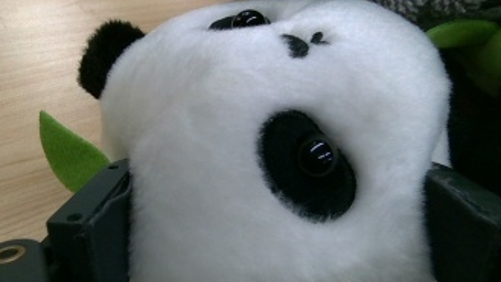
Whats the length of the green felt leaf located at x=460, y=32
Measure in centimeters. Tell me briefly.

2 centimeters, roughly.

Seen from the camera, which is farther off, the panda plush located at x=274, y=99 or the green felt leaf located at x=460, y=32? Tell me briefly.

The green felt leaf, by depth.

